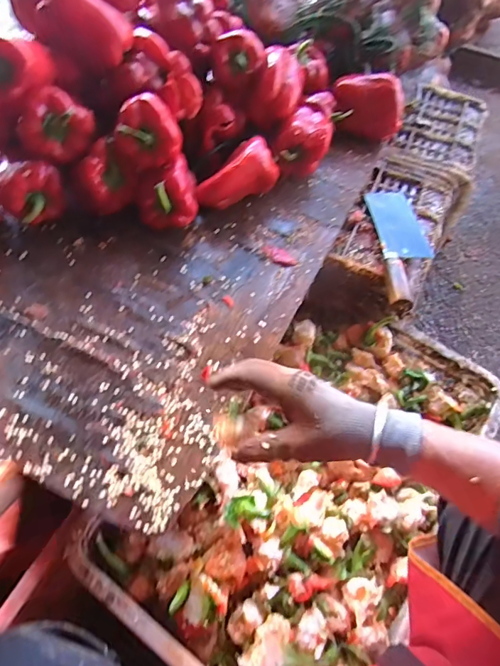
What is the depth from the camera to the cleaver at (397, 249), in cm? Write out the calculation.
Opposite edges: (379, 192), (408, 310)
Physical size parallel to the image plane ≈ 18.7 cm
Size in the image = √((408 - 379)² + (310 - 192)²) = 122 px
Focal length ≈ 440 px
Depth = focal length × physical size / size in the image = 440 × 18.7 / 122 = 67.4 cm
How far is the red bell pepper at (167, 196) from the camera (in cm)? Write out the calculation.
Opposite edges: (180, 154), (180, 228)
Physical size parallel to the image plane ≈ 10.5 cm
Size in the image = 228 - 154 = 74 px
Depth = focal length × physical size / size in the image = 440 × 10.5 / 74 = 62.4 cm
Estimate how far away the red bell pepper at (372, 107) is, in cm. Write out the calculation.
Opposite edges: (335, 107), (404, 107)
Physical size parallel to the image plane ≈ 12.0 cm
Size in the image = 404 - 335 = 69 px
Depth = focal length × physical size / size in the image = 440 × 12.0 / 69 = 76.5 cm
